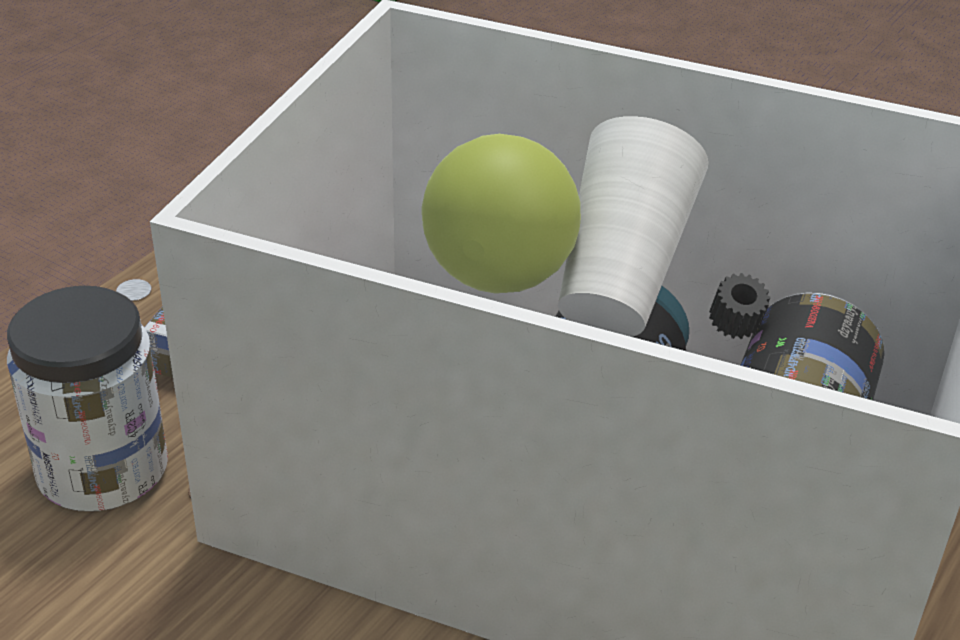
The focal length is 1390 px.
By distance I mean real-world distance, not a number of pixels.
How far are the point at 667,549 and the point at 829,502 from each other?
0.09 meters

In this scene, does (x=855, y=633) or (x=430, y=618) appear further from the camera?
(x=430, y=618)

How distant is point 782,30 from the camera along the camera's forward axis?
10.727 feet

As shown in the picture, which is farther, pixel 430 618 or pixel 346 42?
pixel 346 42

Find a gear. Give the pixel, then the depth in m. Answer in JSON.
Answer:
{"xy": [739, 306], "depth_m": 0.760}

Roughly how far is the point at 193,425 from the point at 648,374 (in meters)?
0.26

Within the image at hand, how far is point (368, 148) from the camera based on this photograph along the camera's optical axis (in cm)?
85.7

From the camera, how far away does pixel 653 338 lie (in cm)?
74.3

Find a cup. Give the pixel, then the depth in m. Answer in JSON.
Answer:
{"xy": [629, 221], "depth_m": 0.704}

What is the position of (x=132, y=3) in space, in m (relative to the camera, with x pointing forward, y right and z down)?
(3.295, -0.826, -0.753)

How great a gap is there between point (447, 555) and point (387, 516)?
0.04 m

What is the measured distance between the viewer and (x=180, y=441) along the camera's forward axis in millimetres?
854

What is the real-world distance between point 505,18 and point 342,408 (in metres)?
2.72

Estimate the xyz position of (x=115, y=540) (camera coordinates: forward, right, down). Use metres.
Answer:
(0.790, -0.208, 0.126)

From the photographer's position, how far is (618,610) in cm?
68.6

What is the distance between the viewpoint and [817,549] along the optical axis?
612 mm

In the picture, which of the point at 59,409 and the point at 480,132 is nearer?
the point at 59,409

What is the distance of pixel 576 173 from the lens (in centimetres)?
85.2

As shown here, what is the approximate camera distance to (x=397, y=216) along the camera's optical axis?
92.6cm
